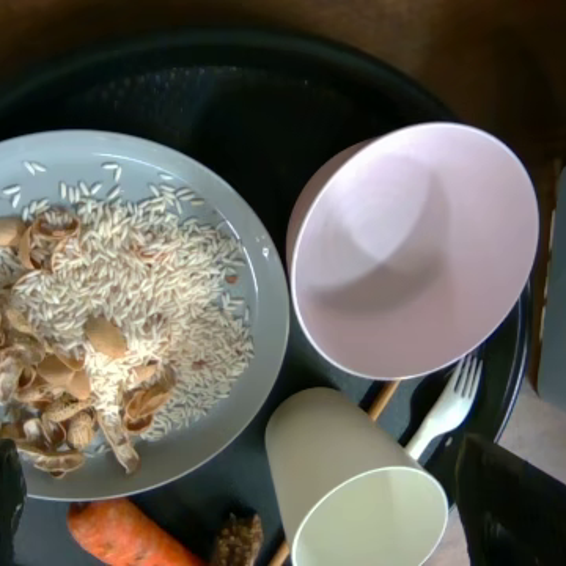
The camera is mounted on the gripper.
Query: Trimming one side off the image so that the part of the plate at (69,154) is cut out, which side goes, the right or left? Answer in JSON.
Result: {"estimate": "left"}
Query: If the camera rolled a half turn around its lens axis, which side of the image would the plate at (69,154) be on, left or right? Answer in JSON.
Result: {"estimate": "right"}
